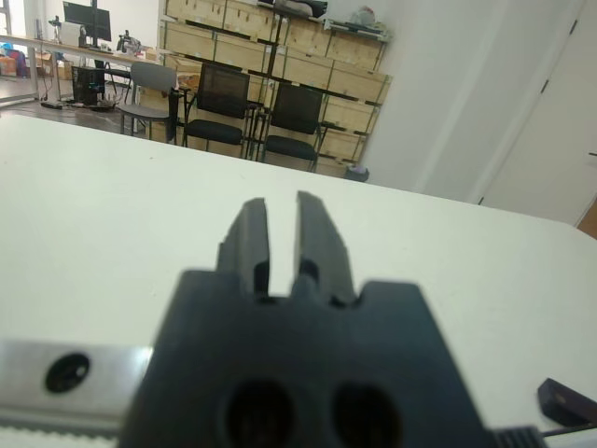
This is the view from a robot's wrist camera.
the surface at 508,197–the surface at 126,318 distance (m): 2.61
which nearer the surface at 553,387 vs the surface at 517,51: surface at 553,387
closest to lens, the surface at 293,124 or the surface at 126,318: surface at 126,318
